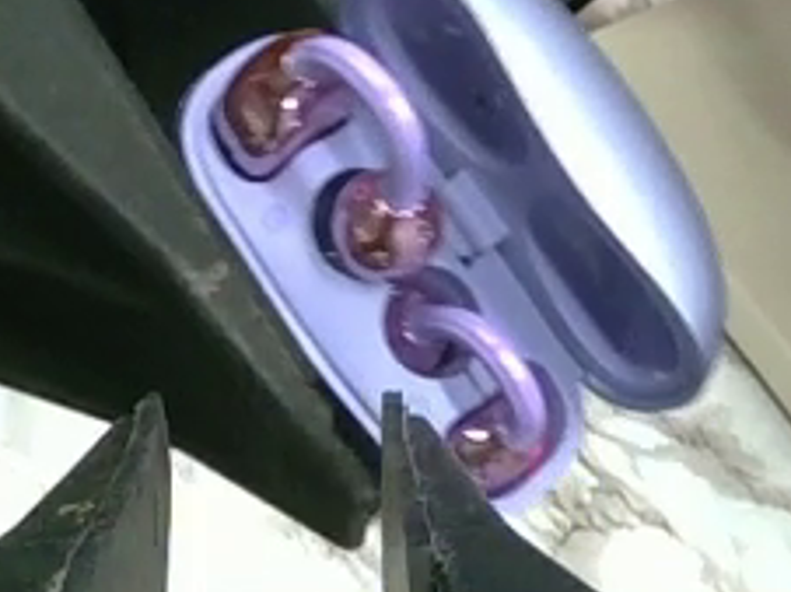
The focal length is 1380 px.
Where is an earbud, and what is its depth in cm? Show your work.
Position in the image: (502, 443)
Opposite edges: (413, 283), (535, 467)
Span in pixels = √((535 - 413)² + (467 - 283)²) = 221 px
Physical span ≈ 2.3 cm
Distance from the camera = focal length · physical span / span in pixels = 1380 · 2.3 / 221 = 14.4 cm
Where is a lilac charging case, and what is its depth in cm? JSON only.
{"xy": [579, 236], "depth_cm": 13.5}
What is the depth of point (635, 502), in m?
0.550
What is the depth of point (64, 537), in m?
0.104
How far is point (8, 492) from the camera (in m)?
0.474
